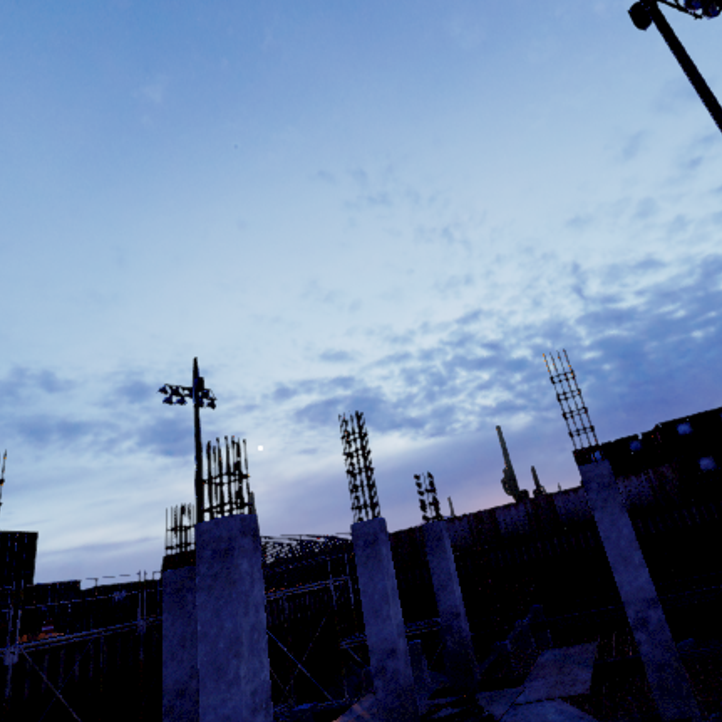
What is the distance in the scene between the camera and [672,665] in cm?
916

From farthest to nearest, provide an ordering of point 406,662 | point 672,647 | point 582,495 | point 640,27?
1. point 582,495
2. point 640,27
3. point 406,662
4. point 672,647

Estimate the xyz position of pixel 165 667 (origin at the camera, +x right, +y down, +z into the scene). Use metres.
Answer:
(-4.25, 6.74, 13.18)

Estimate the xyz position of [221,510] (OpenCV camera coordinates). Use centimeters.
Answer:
(-185, 200, 783)

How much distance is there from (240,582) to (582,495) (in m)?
32.3

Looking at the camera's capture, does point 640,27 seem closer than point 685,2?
No

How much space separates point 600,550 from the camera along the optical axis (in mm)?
31527

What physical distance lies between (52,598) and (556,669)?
79.3ft

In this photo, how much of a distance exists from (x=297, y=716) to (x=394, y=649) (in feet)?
24.5

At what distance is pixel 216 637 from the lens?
7.27 metres

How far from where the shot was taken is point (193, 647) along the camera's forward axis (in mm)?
13347

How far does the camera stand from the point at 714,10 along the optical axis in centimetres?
1181

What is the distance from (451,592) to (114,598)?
90.0 ft

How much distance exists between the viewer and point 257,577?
25.5 feet

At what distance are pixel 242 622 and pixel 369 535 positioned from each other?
502cm

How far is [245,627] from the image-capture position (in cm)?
729

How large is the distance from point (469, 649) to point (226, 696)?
10305 mm

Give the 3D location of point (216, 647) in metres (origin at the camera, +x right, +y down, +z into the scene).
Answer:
(-1.72, 3.49, 7.23)

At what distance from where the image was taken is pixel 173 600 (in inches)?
534

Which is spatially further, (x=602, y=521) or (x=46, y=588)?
(x=46, y=588)

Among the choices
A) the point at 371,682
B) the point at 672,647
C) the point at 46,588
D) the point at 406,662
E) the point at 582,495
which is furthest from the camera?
the point at 582,495

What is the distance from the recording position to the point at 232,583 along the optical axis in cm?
738

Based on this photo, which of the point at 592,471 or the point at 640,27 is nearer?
the point at 592,471
